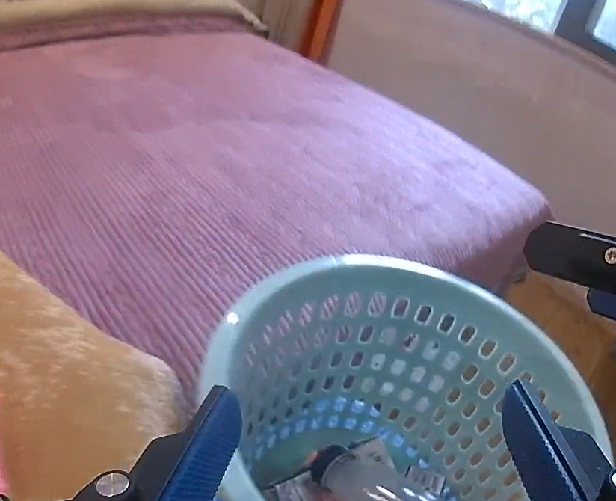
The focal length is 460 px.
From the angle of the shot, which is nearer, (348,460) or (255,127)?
(348,460)

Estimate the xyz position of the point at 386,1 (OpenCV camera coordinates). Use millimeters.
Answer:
(336, -1192, 1941)

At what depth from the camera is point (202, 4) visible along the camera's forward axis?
1.582m

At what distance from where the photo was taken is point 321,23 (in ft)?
7.125

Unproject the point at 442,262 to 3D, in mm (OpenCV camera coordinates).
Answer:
(221, 18, 735)

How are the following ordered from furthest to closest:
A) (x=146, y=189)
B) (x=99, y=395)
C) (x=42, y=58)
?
(x=42, y=58), (x=146, y=189), (x=99, y=395)

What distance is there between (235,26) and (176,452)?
1.908 meters

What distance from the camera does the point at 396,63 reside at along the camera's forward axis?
1.997m

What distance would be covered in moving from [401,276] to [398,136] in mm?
823

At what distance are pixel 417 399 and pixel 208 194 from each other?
44.4 centimetres

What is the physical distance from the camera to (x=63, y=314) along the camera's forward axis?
0.213m

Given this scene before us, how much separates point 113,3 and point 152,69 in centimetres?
49.3

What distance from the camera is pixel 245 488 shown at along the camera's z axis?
7.06 inches

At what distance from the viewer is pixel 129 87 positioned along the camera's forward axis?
3.269 feet

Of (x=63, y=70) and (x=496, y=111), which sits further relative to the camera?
(x=496, y=111)

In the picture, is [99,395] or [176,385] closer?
[99,395]

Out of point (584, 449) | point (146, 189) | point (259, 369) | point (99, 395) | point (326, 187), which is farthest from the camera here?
point (326, 187)

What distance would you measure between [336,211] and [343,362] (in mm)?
381

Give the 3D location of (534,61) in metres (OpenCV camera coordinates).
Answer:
(0.860, -0.758, 1.538)

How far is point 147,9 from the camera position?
4.678 ft

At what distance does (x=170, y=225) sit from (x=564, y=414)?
0.518m

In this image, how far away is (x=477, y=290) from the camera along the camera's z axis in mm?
349

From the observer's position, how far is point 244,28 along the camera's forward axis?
174.9 centimetres
